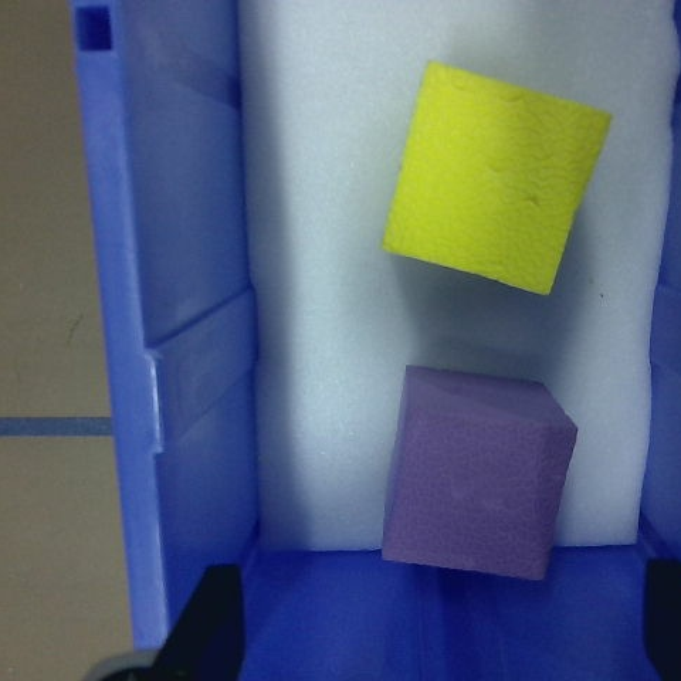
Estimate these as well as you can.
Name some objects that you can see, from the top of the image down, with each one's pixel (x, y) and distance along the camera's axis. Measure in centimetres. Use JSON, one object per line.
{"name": "white foam sheet", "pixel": [329, 85], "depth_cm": 26.0}
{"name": "yellow foam cube", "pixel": [494, 178], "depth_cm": 20.6}
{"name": "purple foam cube", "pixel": [480, 464], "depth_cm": 22.9}

